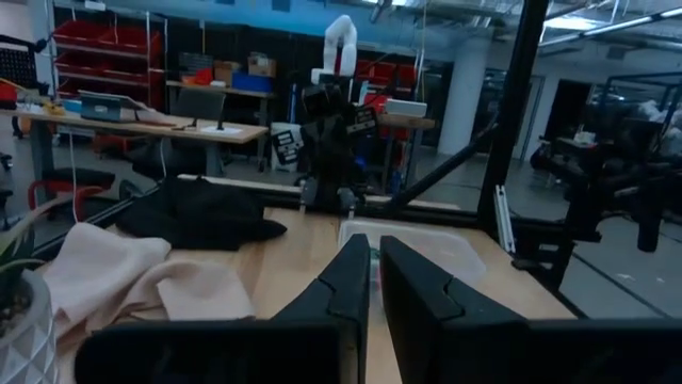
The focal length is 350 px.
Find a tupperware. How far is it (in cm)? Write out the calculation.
Pixel: (427, 244)
Opposite edges: (341, 224), (484, 264)
Apparent size = sqrt((484 - 341)**2 + (264 - 224)**2) = 148 px
Actual size ~ 19.5 cm
Distance = focal length * actual size / apparent size = 350 * 19.5 / 148 = 46.1 cm
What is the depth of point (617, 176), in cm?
69.3
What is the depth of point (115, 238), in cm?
42.0
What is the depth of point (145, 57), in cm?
445.7
